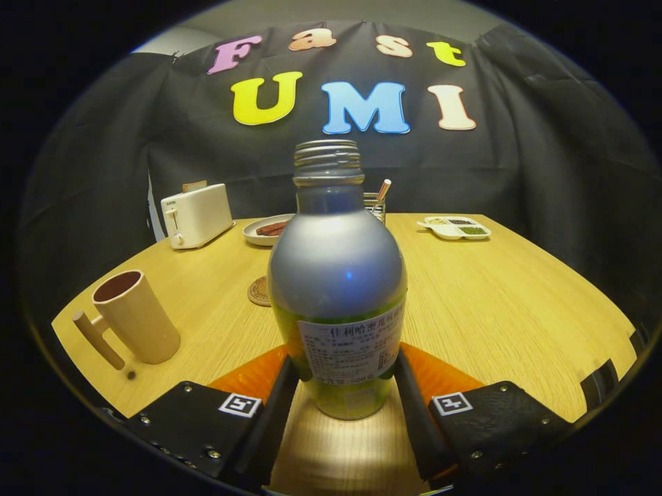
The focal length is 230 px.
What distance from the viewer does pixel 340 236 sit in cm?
8.2

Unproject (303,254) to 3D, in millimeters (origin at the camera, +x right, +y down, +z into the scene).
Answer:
(-10, 3, 82)

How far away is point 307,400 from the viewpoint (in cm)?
13.8

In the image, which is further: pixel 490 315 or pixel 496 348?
pixel 490 315

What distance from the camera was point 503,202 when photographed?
68.5cm

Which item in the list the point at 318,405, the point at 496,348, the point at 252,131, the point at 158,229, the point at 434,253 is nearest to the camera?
the point at 318,405

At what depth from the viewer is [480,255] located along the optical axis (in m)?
0.354

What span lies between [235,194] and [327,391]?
38.77 inches

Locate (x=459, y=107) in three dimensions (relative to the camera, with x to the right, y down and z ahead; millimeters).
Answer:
(488, -651, 614)

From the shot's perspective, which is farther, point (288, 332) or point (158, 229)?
point (158, 229)

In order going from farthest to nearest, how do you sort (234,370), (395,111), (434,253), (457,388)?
(395,111)
(434,253)
(234,370)
(457,388)

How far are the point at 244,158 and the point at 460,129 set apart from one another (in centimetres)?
88.7

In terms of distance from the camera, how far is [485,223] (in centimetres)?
55.5

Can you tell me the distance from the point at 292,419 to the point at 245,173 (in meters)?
0.972

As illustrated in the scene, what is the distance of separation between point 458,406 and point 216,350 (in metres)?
0.217

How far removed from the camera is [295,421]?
116mm

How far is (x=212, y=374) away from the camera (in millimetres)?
153

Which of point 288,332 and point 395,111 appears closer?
point 288,332

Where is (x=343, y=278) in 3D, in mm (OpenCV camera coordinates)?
(4, 12, 78)

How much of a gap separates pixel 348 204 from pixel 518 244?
525 millimetres

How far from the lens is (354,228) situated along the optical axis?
8.5cm

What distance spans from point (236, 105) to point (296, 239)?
1.093 m

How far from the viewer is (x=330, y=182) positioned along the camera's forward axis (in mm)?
82
